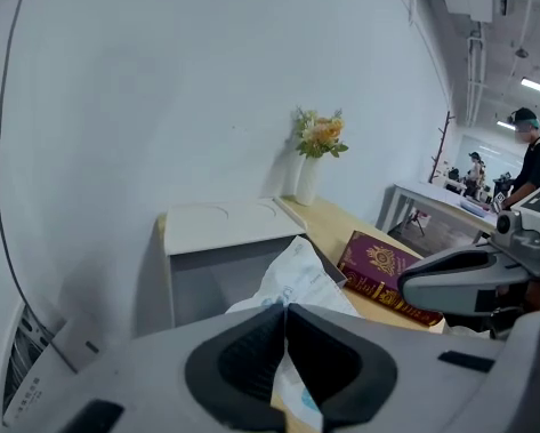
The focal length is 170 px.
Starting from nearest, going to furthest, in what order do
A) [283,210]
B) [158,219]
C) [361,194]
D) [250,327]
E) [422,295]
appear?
[250,327] → [422,295] → [283,210] → [158,219] → [361,194]

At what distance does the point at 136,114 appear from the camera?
0.310m

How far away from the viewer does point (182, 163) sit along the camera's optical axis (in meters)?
0.419

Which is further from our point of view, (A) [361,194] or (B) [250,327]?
(A) [361,194]

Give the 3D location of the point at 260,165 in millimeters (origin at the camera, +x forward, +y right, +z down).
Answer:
(549, -31, -167)

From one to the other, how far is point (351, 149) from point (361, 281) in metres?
0.718

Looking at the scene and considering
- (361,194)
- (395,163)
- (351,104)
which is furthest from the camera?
(395,163)

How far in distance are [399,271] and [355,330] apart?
0.310m

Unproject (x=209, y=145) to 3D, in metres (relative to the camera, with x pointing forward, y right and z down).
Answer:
(0.438, -0.164, -0.190)

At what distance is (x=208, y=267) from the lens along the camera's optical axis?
282 millimetres

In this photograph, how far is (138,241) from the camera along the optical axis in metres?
0.425

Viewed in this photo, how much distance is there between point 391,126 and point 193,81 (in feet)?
3.793

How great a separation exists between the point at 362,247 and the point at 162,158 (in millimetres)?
512

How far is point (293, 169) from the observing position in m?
0.633

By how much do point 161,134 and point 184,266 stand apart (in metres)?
0.319

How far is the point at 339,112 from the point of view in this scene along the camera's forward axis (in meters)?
0.459

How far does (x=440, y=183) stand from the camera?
2287 millimetres

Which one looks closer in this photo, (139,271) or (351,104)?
(139,271)

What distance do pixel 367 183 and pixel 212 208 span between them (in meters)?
1.006

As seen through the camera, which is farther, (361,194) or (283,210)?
(361,194)

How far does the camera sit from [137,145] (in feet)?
1.116

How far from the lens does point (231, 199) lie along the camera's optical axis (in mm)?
543

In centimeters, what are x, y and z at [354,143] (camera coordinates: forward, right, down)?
(76.7, 41.6, -36.9)
